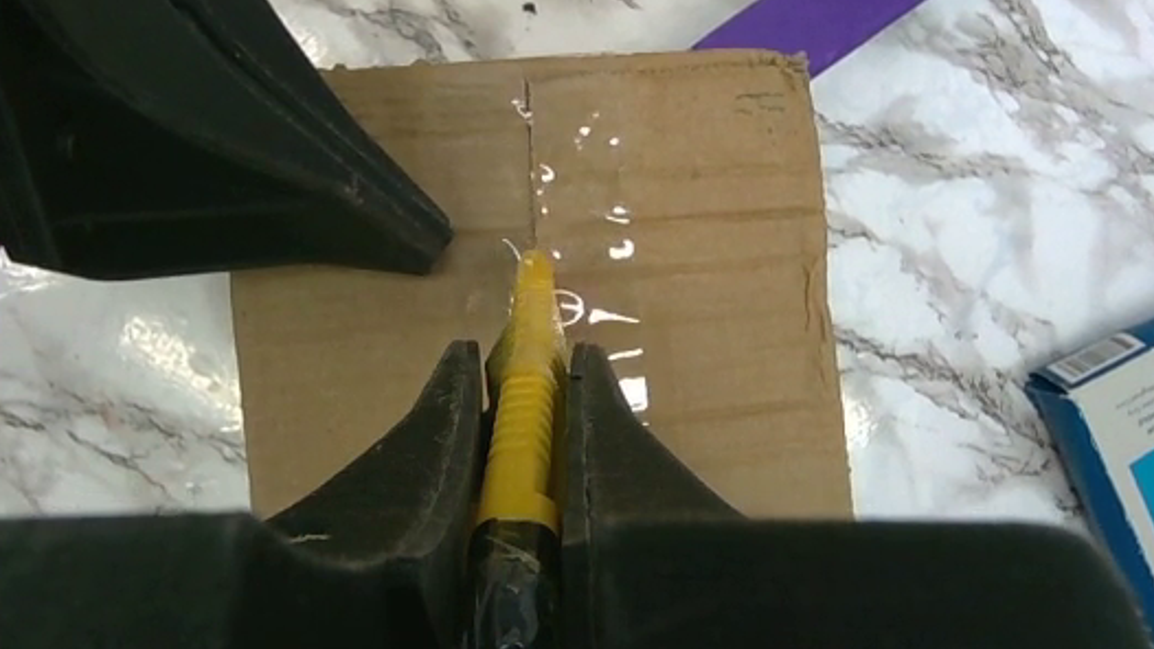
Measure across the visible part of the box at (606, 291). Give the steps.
True span ≈ 14.3 cm
Edge pixels: (233, 307), (823, 282)
Span in the image = √((823 − 233)² + (307 − 282)²) = 591 px
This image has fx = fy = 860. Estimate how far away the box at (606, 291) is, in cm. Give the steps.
Depth = focal length × true span ÷ span in the image = 860 × 14.3 ÷ 591 = 20.8 cm
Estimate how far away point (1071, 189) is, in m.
0.406
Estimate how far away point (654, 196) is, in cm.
21.2
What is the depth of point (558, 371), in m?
0.135
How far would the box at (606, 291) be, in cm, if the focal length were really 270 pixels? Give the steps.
Depth = focal length × true span ÷ span in the image = 270 × 14.3 ÷ 591 = 6.5 cm
